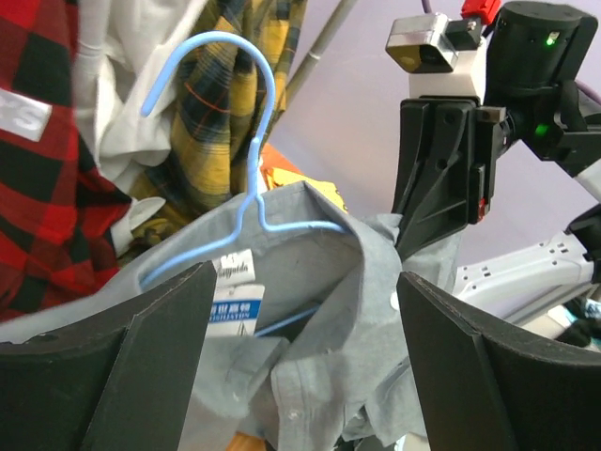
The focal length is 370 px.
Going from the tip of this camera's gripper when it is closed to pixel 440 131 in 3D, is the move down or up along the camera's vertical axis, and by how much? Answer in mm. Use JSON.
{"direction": "up", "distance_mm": 90}

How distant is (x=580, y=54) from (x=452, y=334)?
32.1 centimetres

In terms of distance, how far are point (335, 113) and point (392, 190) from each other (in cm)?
21.8

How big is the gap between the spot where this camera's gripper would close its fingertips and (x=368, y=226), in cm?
10.4

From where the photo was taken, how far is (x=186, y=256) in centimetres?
20.9

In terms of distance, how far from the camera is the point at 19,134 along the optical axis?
22.5 centimetres

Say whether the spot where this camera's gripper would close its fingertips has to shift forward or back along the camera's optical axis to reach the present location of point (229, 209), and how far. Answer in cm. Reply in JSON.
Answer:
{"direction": "forward", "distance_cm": 7.2}

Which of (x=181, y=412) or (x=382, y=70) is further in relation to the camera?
(x=382, y=70)

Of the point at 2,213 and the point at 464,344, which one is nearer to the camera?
the point at 464,344

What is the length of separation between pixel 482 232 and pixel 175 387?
80.6 cm

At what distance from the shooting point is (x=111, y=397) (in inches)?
2.83

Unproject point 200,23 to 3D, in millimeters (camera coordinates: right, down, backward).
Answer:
(-90, -175, -309)

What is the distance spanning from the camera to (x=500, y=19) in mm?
285

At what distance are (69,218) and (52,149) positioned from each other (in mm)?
63

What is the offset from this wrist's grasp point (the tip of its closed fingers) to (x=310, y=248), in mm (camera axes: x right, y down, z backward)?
(4, -5, -114)

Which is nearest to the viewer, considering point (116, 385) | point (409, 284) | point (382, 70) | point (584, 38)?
point (116, 385)

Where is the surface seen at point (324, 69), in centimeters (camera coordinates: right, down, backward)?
(3.9, -34.7, -79.3)

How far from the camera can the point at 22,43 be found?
0.198m

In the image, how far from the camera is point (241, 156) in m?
0.503

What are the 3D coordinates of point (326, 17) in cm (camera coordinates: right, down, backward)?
(4.1, -43.5, -74.8)

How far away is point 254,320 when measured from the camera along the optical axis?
270mm

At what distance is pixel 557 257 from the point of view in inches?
19.54

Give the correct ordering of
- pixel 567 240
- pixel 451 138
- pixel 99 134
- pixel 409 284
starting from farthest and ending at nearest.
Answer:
pixel 567 240 → pixel 99 134 → pixel 451 138 → pixel 409 284

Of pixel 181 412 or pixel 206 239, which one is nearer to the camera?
pixel 181 412

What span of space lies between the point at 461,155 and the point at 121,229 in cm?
35.2

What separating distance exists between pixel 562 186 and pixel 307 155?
1.750ft

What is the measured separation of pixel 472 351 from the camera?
0.081 metres
